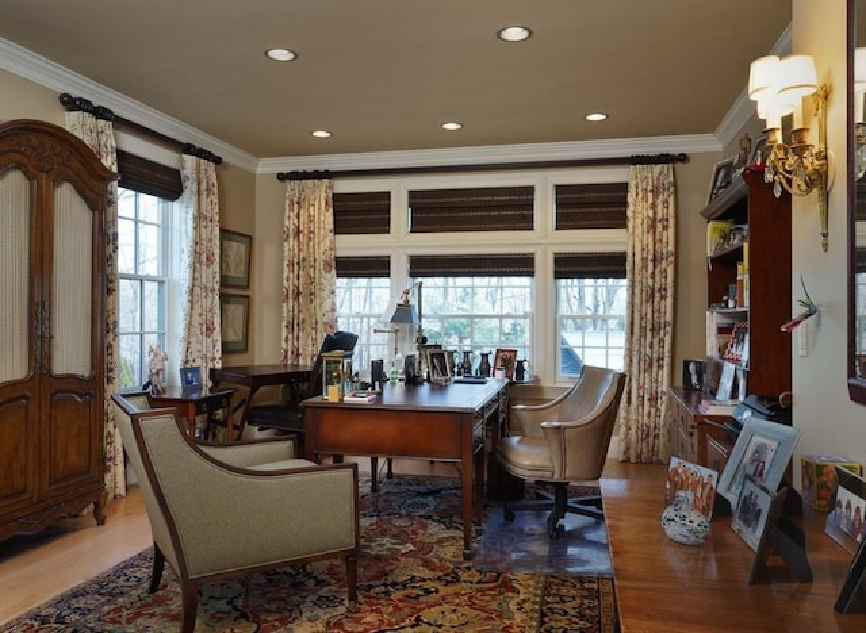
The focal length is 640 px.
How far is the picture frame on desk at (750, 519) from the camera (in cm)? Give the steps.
Endpoints: (746, 476), (755, 552)
Actual size ≈ 17.9 cm
Apparent size = √((755 − 746)² + (552 − 476)²) = 77 px
Distance from the camera = focal length × actual size / apparent size = 640 × 17.9 / 77 = 148.8 cm
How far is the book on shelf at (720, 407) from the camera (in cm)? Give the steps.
Endpoints: (698, 406), (735, 408)
Actual size ≈ 20.3 cm
Apparent size = √((735 − 698)² + (408 − 406)²) = 37 px
Distance from the camera = focal length × actual size / apparent size = 640 × 20.3 / 37 = 351.1 cm
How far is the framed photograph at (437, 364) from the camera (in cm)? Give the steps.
Endpoints: (436, 348), (442, 384)
Actual size ≈ 26.7 cm
Apparent size = √((442 − 436)² + (384 − 348)²) = 36 px
Distance from the camera = focal length × actual size / apparent size = 640 × 26.7 / 36 = 474.7 cm
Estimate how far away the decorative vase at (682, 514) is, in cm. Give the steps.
Endpoints: (684, 490), (684, 544)
Actual size ≈ 13.0 cm
Apparent size = 544 − 490 = 54 px
Distance from the camera = focal length × actual size / apparent size = 640 × 13.0 / 54 = 154.1 cm
